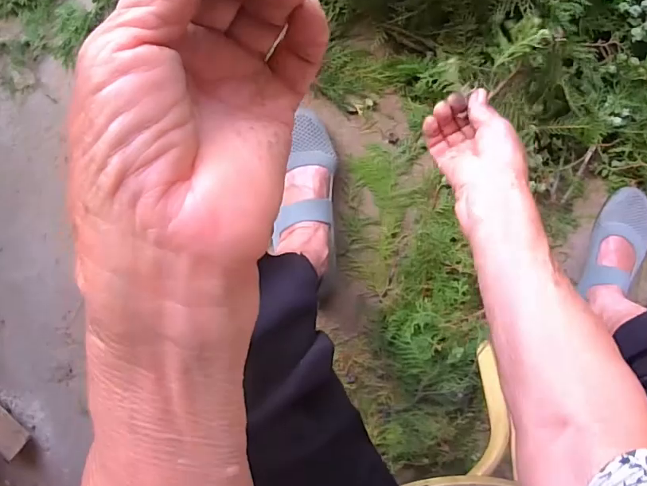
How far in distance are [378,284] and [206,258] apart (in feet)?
1.715

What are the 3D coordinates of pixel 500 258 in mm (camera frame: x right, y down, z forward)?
(123, 11, 329)

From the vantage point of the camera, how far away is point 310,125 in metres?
0.592

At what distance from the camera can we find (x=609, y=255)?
0.552 metres

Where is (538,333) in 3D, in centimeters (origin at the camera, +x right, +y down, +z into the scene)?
(13.5, 5.9, 28.6)

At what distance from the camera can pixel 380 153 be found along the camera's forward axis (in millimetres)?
611

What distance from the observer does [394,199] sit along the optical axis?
2.030ft

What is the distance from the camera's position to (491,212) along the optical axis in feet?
1.128

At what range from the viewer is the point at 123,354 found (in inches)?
5.34

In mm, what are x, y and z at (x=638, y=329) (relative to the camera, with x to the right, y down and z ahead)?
(323, 94, 427)

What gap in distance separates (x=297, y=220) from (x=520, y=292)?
12.38 inches

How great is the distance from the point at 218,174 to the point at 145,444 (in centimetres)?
9.2

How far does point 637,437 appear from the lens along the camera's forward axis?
0.226m

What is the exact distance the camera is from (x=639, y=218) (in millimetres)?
554

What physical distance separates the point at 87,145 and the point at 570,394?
11.16 inches

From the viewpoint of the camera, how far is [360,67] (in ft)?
1.922
